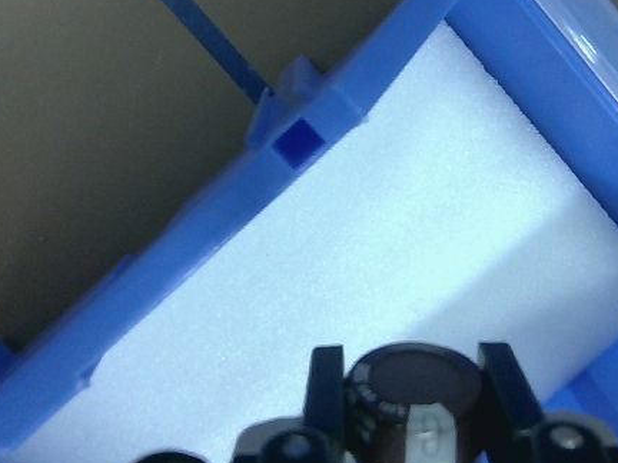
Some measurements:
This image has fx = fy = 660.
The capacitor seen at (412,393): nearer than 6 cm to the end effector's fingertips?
yes
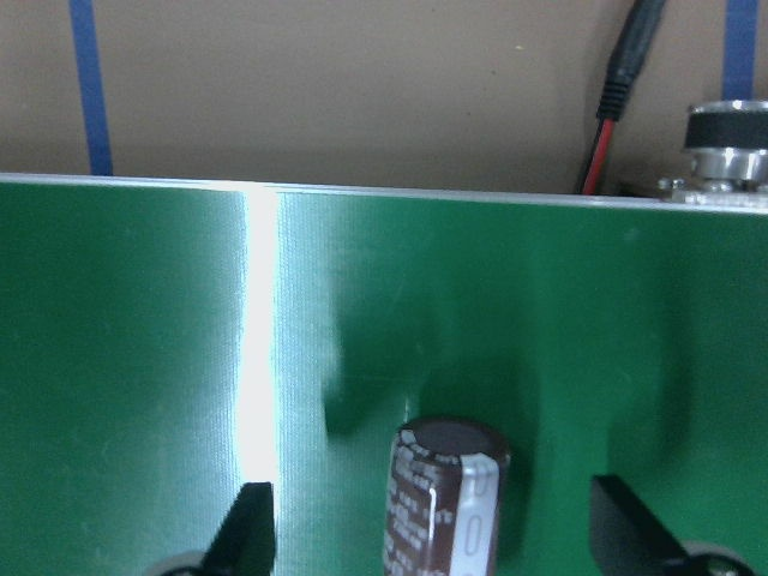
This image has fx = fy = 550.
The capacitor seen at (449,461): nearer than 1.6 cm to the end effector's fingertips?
no
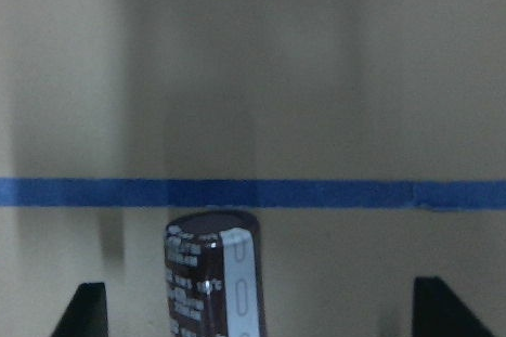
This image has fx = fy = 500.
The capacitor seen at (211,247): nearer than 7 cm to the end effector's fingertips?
yes
